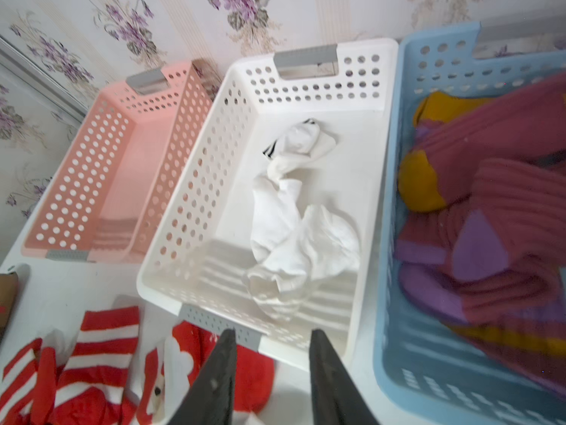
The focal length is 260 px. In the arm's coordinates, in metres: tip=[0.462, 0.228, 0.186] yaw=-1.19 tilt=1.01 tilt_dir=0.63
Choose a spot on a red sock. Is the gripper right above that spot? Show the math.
Red sock: at (92, 381)
Going straight down, the gripper lands at: (336, 348)
Error right in the image: about -0.277 m
Error up in the image: about -0.035 m
Image right, in the arm's axes = (cos(yaw), sin(yaw)) = (cos(-1.19), sin(-1.19)) = (0.372, -0.928)
Image up, in the arm's axes = (-sin(yaw), cos(yaw)) = (0.928, 0.372)
Move = error right * image right + error up * image up = -0.277 * (0.372, -0.928) + (-0.035) * (0.928, 0.372) = (-0.136, 0.244) m
Target = tip + move = (0.462, 0.228) + (-0.136, 0.244) = (0.326, 0.472) m
Distance to move = sqrt((-0.136)^2 + 0.244^2) = 0.279 m
Lined up (within 0.02 m)? 0.279 >= 0.02, so no
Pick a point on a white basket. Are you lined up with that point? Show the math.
White basket: at (198, 259)
Going straight down, the gripper lands at: (336, 348)
Error right in the image: about -0.158 m
Error up in the image: about 0.089 m
Image right, in the arm's axes = (cos(yaw), sin(yaw)) = (cos(-1.19), sin(-1.19)) = (0.372, -0.928)
Image up, in the arm's axes = (-sin(yaw), cos(yaw)) = (0.928, 0.372)
Move = error right * image right + error up * image up = -0.158 * (0.372, -0.928) + 0.089 * (0.928, 0.372) = (0.024, 0.180) m
Target = tip + move = (0.462, 0.228) + (0.024, 0.180) = (0.486, 0.408) m
Distance to move = sqrt(0.024^2 + 0.180^2) = 0.182 m
Lined up (within 0.02 m)? 0.182 >= 0.02, so no
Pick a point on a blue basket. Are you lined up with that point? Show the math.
Blue basket: at (436, 374)
Going straight down, the gripper lands at: (336, 348)
Error right in the image: about 0.077 m
Error up in the image: about -0.017 m
Image right, in the arm's axes = (cos(yaw), sin(yaw)) = (cos(-1.19), sin(-1.19)) = (0.372, -0.928)
Image up, in the arm's axes = (-sin(yaw), cos(yaw)) = (0.928, 0.372)
Move = error right * image right + error up * image up = 0.077 * (0.372, -0.928) + (-0.017) * (0.928, 0.372) = (0.013, -0.078) m
Target = tip + move = (0.462, 0.228) + (0.013, -0.078) = (0.475, 0.150) m
Distance to move = sqrt(0.013^2 + (-0.078)^2) = 0.079 m
Lined up (within 0.02 m)? 0.079 >= 0.02, so no
